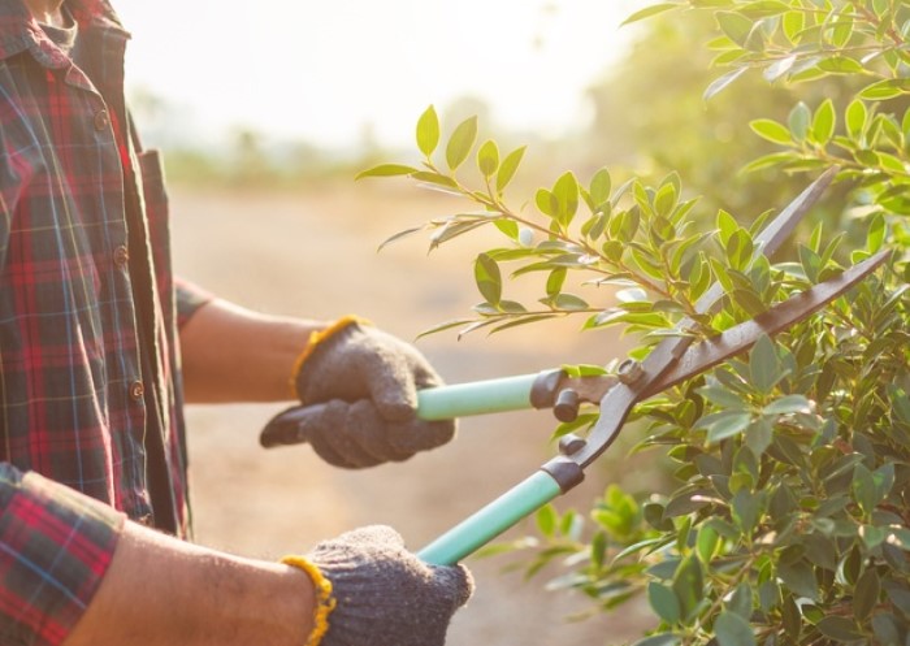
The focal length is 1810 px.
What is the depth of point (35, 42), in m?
1.391
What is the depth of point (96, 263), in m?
1.435
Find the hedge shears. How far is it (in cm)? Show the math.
Location: (616, 387)
Edge pixels: (421, 551), (885, 251)
Size in the image = sqrt((885 - 421)^2 + (551 - 251)^2) = 553 px
Real size ≈ 41.7 cm
Distance from the camera = focal length * real size / size in the image = 1810 * 41.7 / 553 = 136.5 cm
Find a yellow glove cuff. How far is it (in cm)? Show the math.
Location: (316, 342)
Edge pixels: (287, 384), (350, 315)
Size in the image = sqrt((350 - 287)^2 + (384 - 315)^2) = 93 px
Real size ≈ 9.0 cm
Distance from the camera = focal length * real size / size in the image = 1810 * 9.0 / 93 = 175.2 cm
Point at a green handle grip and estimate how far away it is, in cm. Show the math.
Location: (492, 520)
Edge pixels: (425, 562), (554, 480)
Size in the image = sqrt((554 - 425)^2 + (562 - 480)^2) = 153 px
Real size ≈ 11.5 cm
Distance from the camera = focal length * real size / size in the image = 1810 * 11.5 / 153 = 136.0 cm
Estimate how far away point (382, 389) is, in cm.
163.7
